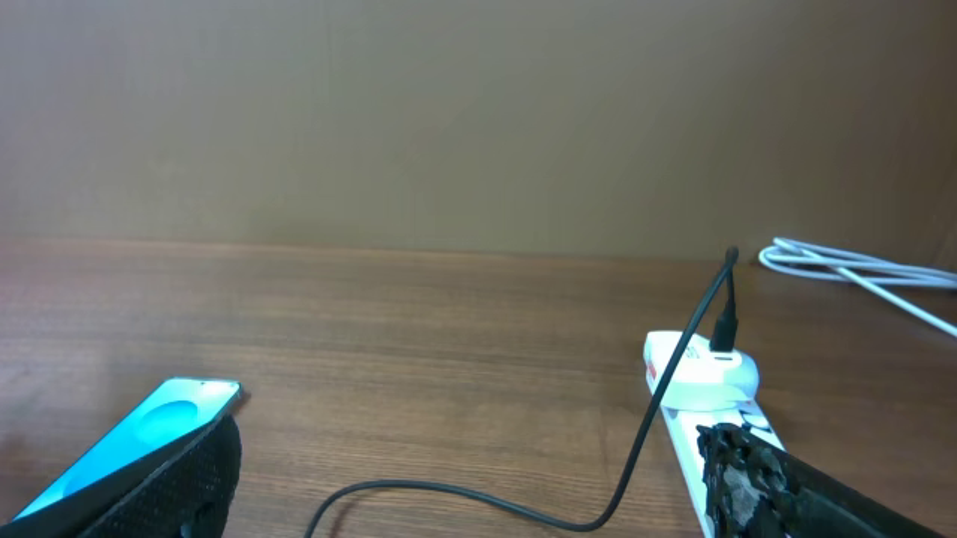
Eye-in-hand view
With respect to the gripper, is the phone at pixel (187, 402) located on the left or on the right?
left
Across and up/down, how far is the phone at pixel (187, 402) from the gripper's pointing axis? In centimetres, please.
21.9 left / 17.4 down
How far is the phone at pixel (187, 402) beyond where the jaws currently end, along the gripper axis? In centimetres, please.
21.6
